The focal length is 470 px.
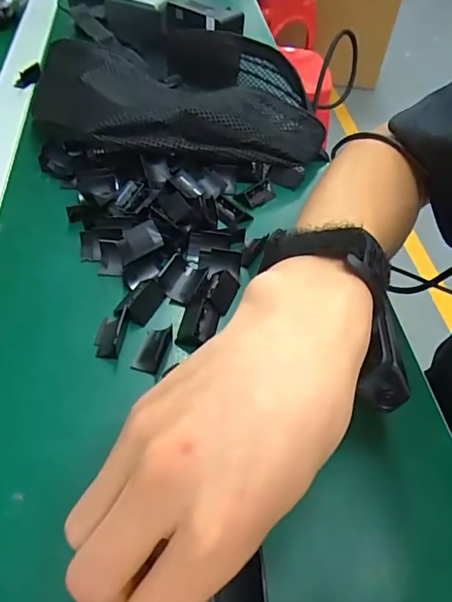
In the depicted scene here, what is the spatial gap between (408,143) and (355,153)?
3.3cm

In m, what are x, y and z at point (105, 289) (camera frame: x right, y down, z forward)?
(-0.089, -0.008, 0.343)

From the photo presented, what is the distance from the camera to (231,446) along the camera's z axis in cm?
15.0

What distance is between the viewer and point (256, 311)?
194mm

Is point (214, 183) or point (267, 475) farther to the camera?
point (214, 183)

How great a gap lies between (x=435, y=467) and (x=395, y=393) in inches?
3.32

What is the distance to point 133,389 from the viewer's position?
0.289 metres

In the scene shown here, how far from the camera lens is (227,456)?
5.82 inches

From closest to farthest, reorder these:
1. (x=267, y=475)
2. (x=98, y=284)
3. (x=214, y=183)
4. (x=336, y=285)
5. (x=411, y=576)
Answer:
(x=267, y=475) < (x=336, y=285) < (x=411, y=576) < (x=98, y=284) < (x=214, y=183)

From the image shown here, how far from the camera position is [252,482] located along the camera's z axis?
0.145 m

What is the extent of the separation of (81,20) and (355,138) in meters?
0.392

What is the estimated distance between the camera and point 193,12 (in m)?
0.500

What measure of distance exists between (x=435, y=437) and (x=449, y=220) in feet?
0.447

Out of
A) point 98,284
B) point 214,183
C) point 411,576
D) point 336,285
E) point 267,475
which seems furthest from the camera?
point 214,183

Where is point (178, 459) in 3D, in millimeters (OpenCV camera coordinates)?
(-15, 51, 147)

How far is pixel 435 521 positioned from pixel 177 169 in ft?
1.087

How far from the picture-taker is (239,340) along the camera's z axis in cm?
18.1

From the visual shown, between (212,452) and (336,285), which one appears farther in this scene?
(336,285)

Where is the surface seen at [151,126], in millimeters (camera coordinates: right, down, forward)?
(-62, -145, 395)

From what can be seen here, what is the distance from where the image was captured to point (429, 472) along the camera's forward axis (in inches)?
11.01

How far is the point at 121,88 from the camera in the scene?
45.2 cm

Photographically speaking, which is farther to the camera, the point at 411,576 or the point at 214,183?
the point at 214,183

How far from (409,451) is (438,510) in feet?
0.116
